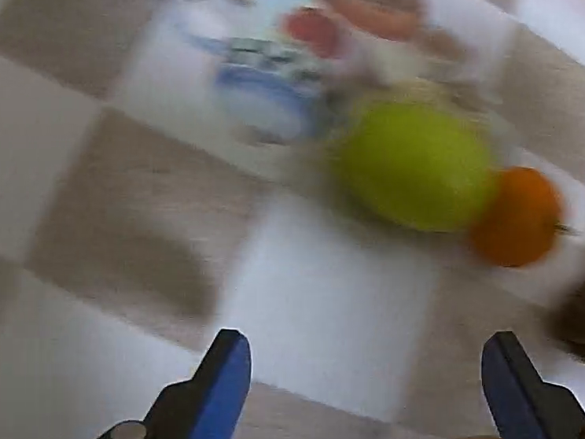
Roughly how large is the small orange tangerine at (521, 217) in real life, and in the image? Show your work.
Real size ≈ 3.5 cm
Endpoints: (496, 266), (544, 176)
Size in pixels = √((544 - 496)² + (266 - 176)²) = 102 px
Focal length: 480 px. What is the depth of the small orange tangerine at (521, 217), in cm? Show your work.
Distance from the camera = focal length · real size / size in pixels = 480 · 3.5 / 102 = 16.5 cm
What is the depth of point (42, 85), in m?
0.14
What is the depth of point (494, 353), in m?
0.11
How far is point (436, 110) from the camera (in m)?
0.15
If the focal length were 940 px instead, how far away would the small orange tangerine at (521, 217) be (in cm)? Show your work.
Distance from the camera = focal length · real size / size in pixels = 940 · 3.5 / 102 = 32.3 cm
